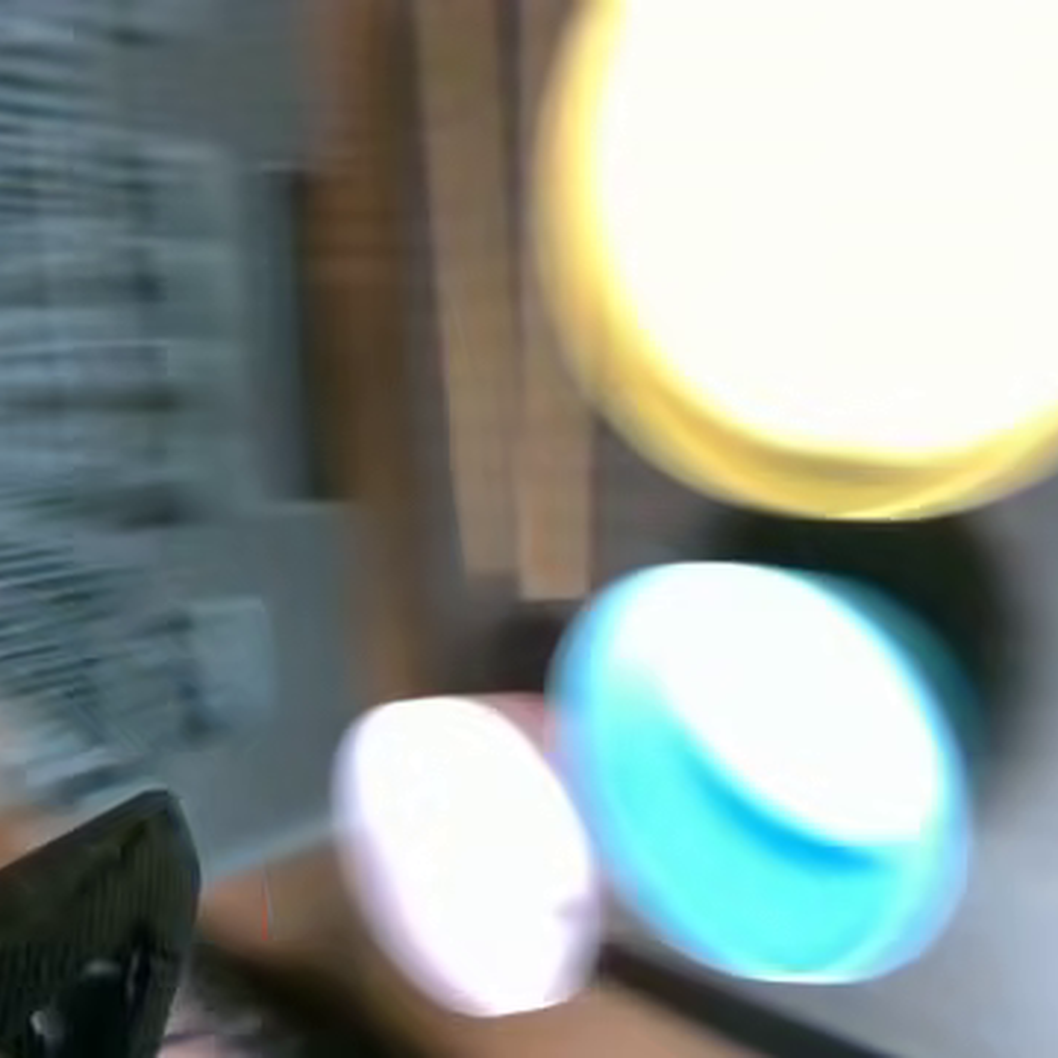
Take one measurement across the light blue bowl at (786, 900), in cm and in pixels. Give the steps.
Real size ≈ 12.3 cm
Opposite edges: (565, 772), (965, 772)
Size in pixels = 965 - 565 = 400 px
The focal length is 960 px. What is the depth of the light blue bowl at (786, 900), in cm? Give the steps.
Depth = focal length * real size / size in pixels = 960 * 12.3 / 400 = 29.5 cm
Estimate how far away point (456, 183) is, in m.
0.362
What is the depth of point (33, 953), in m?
0.069
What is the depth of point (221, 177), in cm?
39.8
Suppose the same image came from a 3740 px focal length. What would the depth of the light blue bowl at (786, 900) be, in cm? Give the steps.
Depth = focal length * real size / size in pixels = 3740 * 12.3 / 400 = 115.0 cm
